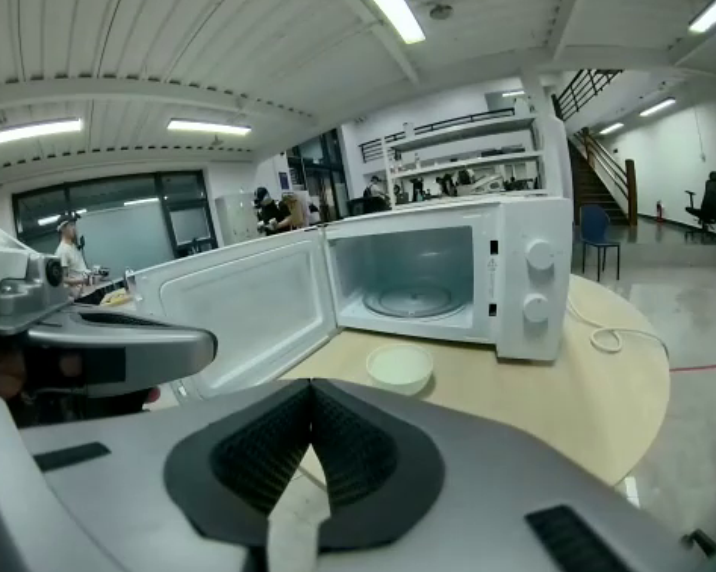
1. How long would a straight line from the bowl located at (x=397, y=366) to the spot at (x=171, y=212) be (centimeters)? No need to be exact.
About 483 centimeters
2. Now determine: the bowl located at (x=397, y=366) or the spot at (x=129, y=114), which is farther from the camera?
The spot at (x=129, y=114)
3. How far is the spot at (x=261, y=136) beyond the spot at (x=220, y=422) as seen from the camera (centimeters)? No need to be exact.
About 360 centimeters
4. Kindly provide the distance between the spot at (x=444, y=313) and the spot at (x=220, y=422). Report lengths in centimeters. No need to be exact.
About 46 centimeters
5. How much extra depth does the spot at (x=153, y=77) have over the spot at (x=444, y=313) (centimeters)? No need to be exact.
About 70 centimeters
